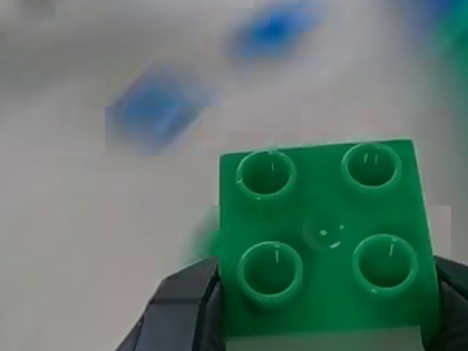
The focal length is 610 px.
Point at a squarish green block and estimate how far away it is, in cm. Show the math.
Location: (329, 248)
Edges: (220, 266), (432, 246)
Apparent size = sqrt((432 - 220)^2 + (266 - 246)^2) = 213 px
True size ≈ 3.2 cm
Distance from the camera = focal length * true size / apparent size = 610 * 3.2 / 213 = 9.2 cm
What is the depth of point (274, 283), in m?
0.091
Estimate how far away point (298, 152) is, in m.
0.101
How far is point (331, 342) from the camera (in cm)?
9.0
